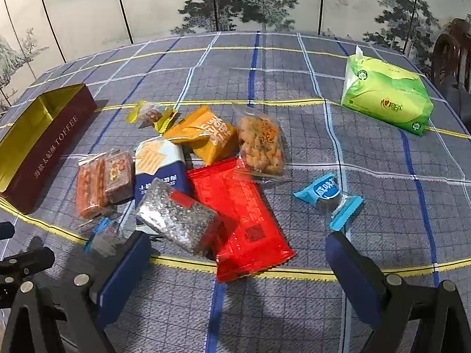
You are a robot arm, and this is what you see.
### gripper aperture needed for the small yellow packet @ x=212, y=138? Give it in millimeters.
44

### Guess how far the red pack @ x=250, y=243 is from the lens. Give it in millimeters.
165

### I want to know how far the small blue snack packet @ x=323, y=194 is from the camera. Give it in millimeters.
176

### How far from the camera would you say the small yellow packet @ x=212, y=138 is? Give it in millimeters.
217

